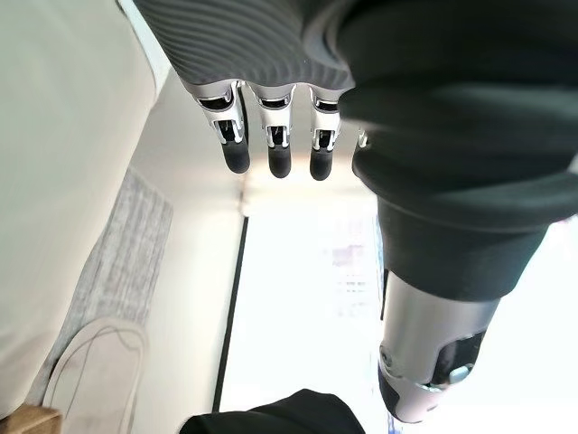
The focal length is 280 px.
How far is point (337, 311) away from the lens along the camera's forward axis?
6.832ft

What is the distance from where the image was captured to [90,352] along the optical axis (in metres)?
0.922

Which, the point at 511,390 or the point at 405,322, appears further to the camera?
the point at 511,390

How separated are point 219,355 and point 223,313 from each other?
0.955 ft

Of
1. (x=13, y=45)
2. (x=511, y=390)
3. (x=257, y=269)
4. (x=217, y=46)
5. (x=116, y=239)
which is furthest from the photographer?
(x=257, y=269)

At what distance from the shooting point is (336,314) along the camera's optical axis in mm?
2075

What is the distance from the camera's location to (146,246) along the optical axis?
1.201 meters

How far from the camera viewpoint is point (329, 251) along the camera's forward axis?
2.269 metres

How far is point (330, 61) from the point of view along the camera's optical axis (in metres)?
0.061

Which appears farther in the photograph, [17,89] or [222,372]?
[222,372]

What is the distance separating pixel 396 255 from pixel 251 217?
2.475m

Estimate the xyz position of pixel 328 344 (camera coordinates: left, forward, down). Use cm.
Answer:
(-23.6, 199.9, 79.5)

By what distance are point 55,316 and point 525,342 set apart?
2193 mm

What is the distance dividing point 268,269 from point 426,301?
224.8 centimetres

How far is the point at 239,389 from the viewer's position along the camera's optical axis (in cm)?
195.9

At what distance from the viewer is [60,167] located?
0.357 metres

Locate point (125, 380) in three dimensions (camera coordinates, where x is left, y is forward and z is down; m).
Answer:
(0.645, 1.084, 0.565)

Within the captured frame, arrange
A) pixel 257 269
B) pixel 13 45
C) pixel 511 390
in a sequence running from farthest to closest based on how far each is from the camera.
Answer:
1. pixel 257 269
2. pixel 511 390
3. pixel 13 45

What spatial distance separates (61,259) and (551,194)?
1.634 feet

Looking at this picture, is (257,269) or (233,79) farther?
(257,269)

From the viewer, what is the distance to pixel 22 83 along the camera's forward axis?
29.6cm

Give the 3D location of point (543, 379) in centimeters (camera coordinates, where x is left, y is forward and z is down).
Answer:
(-141.1, 159.6, 83.5)

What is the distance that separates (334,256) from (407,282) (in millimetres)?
2215
